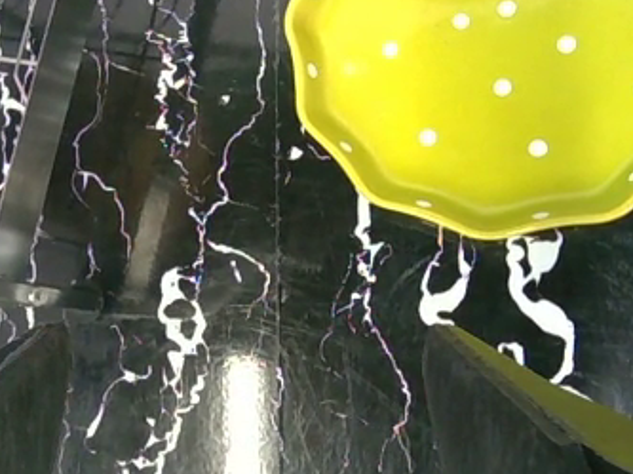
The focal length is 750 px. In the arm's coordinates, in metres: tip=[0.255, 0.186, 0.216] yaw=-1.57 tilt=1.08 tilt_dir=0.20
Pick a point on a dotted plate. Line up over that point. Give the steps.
Dotted plate: pixel (521, 31)
Spot straight below the gripper: (410, 362)
Gap right in the picture ≈ 0.058 m
Gap up in the picture ≈ 0.145 m
Picture right, in the arm's axes = (cos(yaw), sin(yaw)) = (cos(-1.57), sin(-1.57)) = (0.001, -1.000)
Picture up, in the arm's axes = (-sin(yaw), cos(yaw)) = (1.000, 0.001)
Move = gap right * picture right + gap up * picture up = 0.058 * (0.001, -1.000) + 0.145 * (1.000, 0.001) = (0.145, -0.058) m
Goal = tip + move = (0.255, 0.186) + (0.145, -0.058) = (0.400, 0.128) m
Length of the move = sqrt(0.145^2 + (-0.058)^2) = 0.156 m
Lined up to begin with (within 0.02 m)? 0.156 >= 0.02, so no
